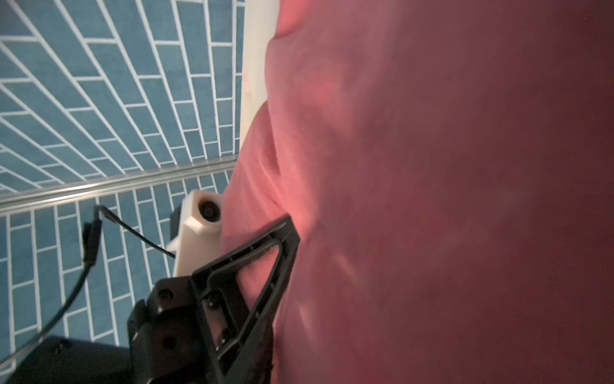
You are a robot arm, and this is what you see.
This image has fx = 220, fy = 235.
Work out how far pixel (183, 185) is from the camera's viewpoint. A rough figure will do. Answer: 644 millimeters
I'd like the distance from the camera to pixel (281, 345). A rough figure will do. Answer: 81 millimeters
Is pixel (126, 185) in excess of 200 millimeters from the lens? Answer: yes
